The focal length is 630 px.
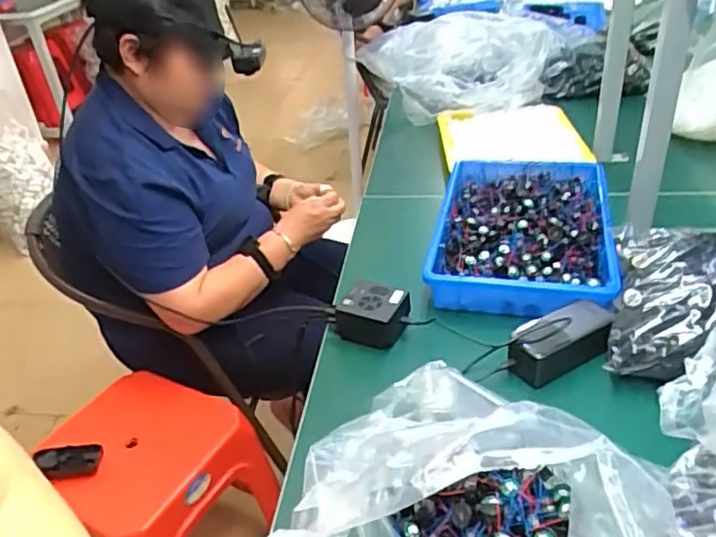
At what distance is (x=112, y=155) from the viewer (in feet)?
3.257

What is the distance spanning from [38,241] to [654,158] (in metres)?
1.102

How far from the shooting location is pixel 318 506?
18.67 inches

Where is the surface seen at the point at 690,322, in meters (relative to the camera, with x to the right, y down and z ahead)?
(0.362, 0.059, 0.686)

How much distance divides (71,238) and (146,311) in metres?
0.174

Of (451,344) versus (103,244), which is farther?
(103,244)

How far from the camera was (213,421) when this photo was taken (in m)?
1.071

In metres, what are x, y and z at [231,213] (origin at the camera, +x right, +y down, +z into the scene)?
(-0.248, -0.108, 1.229)

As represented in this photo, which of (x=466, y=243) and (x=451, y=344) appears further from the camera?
(x=466, y=243)

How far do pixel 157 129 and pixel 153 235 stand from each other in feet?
0.622

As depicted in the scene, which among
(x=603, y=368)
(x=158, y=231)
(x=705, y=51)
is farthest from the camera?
(x=705, y=51)

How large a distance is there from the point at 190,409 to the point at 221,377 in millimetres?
99

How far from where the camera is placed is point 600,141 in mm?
1270

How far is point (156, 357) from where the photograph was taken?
47.27 inches

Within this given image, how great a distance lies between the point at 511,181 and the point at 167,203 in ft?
1.865

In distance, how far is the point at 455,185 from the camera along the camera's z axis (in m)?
1.113

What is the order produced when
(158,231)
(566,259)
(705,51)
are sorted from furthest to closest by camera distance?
(705,51) > (158,231) > (566,259)

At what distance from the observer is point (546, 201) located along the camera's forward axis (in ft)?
3.227

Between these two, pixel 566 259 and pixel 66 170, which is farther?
pixel 66 170

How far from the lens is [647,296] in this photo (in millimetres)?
746

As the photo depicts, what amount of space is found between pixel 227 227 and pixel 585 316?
73.5cm

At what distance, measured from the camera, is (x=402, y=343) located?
815 mm

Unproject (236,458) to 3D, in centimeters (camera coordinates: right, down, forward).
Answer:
(-20.8, 32.5, 107.4)
